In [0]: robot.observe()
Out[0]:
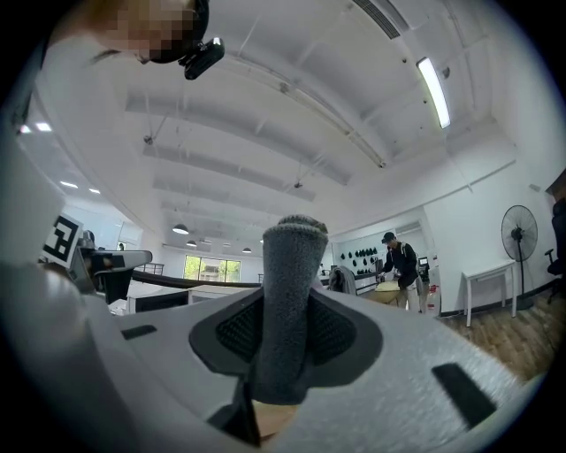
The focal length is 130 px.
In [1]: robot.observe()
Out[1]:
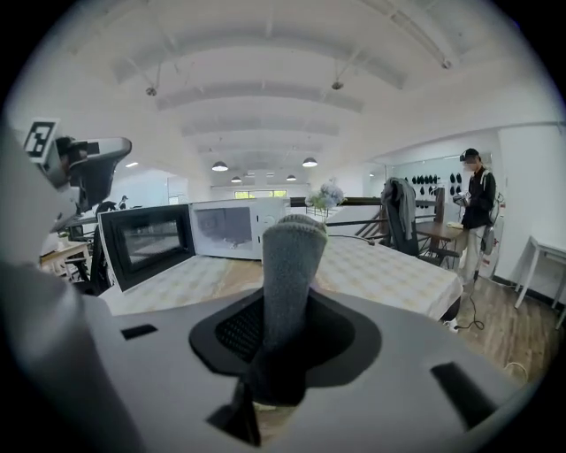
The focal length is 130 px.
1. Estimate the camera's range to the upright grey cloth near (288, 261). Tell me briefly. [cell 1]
Roughly 0.3ft from the viewpoint.
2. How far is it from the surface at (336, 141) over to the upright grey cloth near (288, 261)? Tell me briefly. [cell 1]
~17.9ft
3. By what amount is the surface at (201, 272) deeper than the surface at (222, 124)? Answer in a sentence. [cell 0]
It's 11.9ft deeper.
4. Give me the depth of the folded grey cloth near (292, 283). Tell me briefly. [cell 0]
Looks like 0.3ft.
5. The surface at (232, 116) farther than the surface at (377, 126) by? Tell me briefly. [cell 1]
Close to 2.1ft.
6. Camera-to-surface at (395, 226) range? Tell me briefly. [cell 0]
Maybe 11.9ft.
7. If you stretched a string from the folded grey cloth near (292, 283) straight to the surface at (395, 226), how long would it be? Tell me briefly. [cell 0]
16.7ft
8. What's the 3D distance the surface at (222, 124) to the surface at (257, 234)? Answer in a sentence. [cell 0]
It's about 18.4ft.
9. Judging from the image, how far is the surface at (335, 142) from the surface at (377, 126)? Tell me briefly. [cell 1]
About 6.5ft, straight-line.
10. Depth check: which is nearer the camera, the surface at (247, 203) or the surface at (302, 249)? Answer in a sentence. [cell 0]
The nearer one is the surface at (302, 249).
